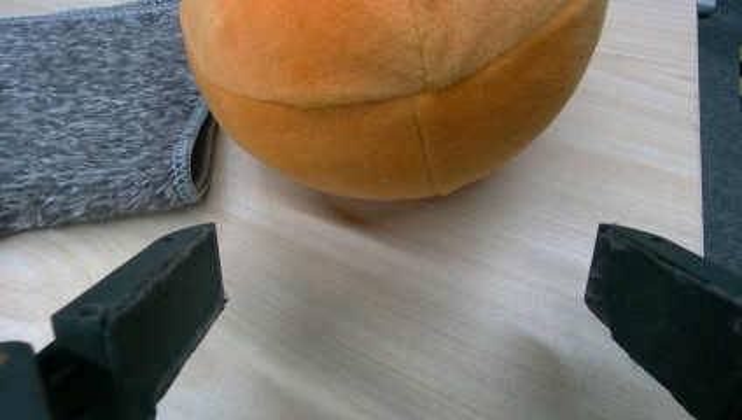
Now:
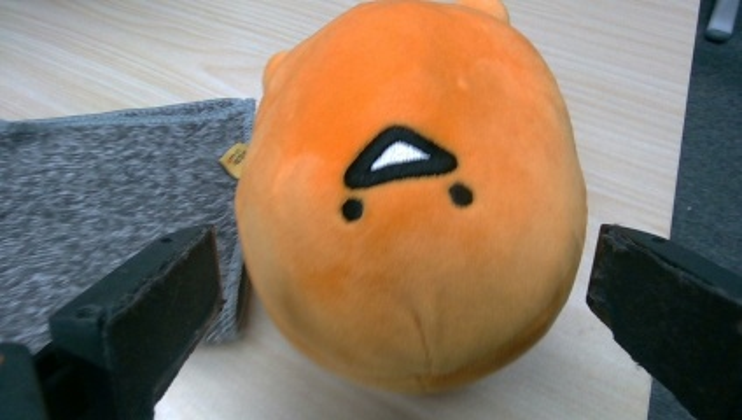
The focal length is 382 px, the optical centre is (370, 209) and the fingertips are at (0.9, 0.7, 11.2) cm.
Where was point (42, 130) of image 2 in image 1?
out of view
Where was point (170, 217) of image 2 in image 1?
[119, 90]
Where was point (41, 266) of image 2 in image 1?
out of view
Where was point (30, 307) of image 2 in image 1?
out of view
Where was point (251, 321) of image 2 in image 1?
[215, 191]
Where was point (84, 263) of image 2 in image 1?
[14, 138]
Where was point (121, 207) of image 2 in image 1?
[62, 86]
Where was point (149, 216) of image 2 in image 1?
[94, 90]
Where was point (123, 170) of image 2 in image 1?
[67, 55]
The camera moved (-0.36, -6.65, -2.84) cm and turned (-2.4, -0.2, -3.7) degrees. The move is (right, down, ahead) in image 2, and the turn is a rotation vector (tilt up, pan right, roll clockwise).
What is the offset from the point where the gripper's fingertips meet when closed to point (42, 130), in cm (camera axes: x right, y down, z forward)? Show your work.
Same point in image 1: out of view, so can't triangulate
Depth by eye ~ 21.7 cm
Right of the camera ~ -18.8 cm
Down from the camera ~ -4.6 cm
Offset = (right, down, depth) - fingertips = (-18.8, -4.6, 21.7) - (0.9, 0.7, 11.2) = (-19.7, -5.3, 10.5) cm
Is that point where the fingertips would close? no
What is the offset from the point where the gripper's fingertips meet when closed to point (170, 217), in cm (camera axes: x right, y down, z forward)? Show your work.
Same point in image 1: (119, 90)
Lens distortion: small
Corrected for the turn = (119, 90) rotated by (2.4, 0.2, 3.7) degrees = (126, 56)
Shift in y = 56 - 217 = -161 px
Pixels from centre = 56 - 209 = -153 px
Depth = (focal length * move down - pixels from centre * move ahead) / shift = (382 * (-6.65) - (-153) * (-2.84)) / (-161) = (-2540.3 - 434.52) / (-161) = -2974.82 / (-161) = 18.5 cm
Right of the camera = (x - centre x) * depth / focal length = (170 - 370) * 18.5 / 382 = -9.7 cm
Down from the camera = (y - centre y) * depth / focal length = (217 - 209) * 18.5 / 382 = 0.4 cm
Offset = (right, down, depth) - fingertips = (-9.7, 0.4, 18.5) - (0.9, 0.7, 11.2) = (-10.6, -0.3, 7.3) cm
Is that point where the fingertips would close? no
